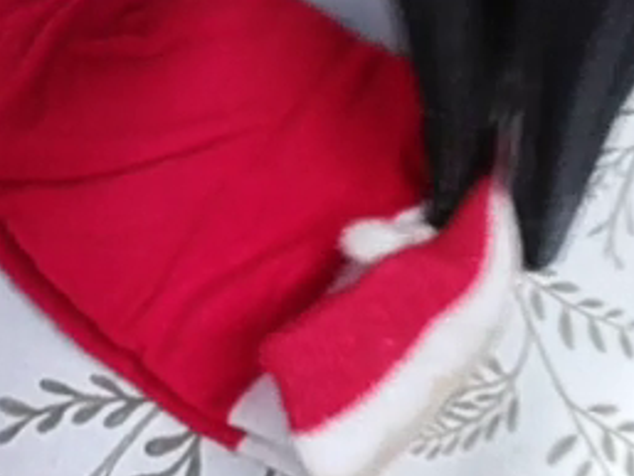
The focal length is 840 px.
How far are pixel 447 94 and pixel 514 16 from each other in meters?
0.017

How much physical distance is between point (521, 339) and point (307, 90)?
0.067 metres

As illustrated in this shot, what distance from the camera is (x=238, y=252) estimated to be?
158 mm

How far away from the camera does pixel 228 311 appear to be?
15.2cm

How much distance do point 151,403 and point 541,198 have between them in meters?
0.077

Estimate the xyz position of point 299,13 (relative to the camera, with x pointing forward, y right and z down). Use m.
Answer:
(0.180, -0.004, -0.049)

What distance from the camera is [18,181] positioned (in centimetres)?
15.5

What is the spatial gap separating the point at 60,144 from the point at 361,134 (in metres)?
0.060

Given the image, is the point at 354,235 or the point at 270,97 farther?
the point at 270,97

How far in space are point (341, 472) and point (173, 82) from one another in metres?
0.087

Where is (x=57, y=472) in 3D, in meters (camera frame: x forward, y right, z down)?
(0.141, -0.046, 0.042)

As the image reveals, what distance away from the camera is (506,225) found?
0.140m

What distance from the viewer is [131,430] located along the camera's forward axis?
146mm

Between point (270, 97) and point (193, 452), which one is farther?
point (270, 97)

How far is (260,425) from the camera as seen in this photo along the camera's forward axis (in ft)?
0.466

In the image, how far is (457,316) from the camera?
0.133 m

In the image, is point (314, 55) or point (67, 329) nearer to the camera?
point (67, 329)

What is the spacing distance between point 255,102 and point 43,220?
0.049m

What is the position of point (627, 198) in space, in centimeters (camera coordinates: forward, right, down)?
(18.1, 7.0, -0.8)

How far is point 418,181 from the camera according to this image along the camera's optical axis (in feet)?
0.540

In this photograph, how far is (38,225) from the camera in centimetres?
15.3
